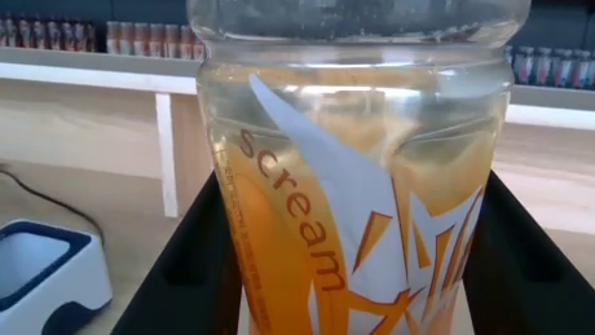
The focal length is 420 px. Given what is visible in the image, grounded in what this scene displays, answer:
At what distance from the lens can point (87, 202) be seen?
0.570 m

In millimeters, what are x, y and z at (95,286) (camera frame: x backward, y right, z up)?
(-359, -169, -100)

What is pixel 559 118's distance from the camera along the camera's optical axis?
396mm

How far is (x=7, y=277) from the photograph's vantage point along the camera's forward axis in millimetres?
318

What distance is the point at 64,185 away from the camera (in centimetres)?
61.5

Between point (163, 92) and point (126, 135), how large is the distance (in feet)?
0.536

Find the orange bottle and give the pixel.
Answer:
(351, 185)

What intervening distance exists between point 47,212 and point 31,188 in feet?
0.303

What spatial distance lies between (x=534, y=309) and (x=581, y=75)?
1.998m

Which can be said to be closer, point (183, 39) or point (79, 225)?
point (79, 225)

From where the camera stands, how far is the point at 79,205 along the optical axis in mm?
563

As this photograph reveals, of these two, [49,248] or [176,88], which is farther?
[176,88]

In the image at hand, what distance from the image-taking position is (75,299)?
0.336 meters

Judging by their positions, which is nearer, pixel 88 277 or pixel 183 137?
pixel 88 277

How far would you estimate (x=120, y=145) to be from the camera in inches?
25.18

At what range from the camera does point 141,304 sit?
7.6 cm

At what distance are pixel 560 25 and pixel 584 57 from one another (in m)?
0.229

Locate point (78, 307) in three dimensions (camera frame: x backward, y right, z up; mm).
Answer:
(-340, -173, -111)
